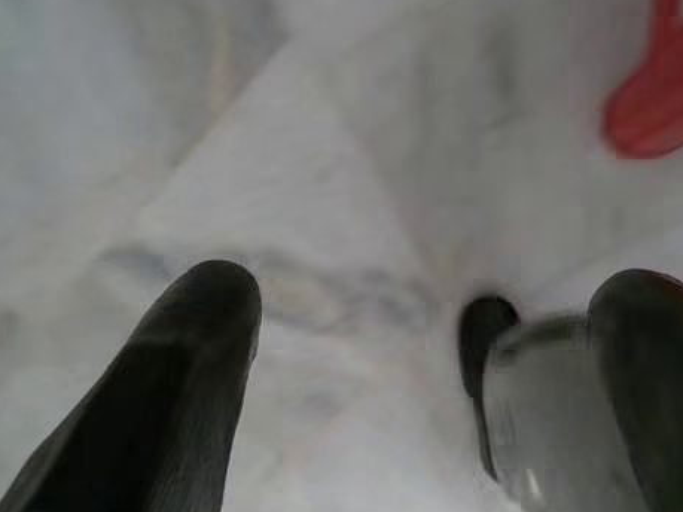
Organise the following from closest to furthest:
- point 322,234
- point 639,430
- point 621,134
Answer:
point 639,430 → point 621,134 → point 322,234

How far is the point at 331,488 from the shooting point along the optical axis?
64.8cm

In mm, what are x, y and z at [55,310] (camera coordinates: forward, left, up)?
(715, 327, -63)

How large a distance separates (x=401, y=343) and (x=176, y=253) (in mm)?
262

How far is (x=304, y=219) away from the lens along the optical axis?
64.6 cm

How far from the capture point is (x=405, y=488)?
63.5 centimetres

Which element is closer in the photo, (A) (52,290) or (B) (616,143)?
(B) (616,143)

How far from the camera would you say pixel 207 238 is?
2.183 feet

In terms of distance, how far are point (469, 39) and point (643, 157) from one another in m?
0.209

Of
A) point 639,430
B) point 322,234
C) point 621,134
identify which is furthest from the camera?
point 322,234

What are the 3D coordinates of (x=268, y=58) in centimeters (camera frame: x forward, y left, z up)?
(65.2, 7.6, 20.7)

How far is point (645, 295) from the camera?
0.087 m

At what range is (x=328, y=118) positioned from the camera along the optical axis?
0.641 metres

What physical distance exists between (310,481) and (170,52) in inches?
19.21

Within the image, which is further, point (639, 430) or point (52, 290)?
point (52, 290)

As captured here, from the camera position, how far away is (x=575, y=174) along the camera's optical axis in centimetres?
59.8

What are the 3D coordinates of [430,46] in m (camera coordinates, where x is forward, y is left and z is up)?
(0.622, -0.092, 0.213)

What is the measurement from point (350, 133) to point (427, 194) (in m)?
0.103

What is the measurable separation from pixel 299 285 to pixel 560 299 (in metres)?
0.271

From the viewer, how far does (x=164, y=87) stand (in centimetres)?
67.5

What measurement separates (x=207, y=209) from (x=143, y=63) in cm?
17.6

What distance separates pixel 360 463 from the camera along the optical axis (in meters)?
0.642

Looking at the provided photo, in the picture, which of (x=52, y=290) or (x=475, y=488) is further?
(x=52, y=290)
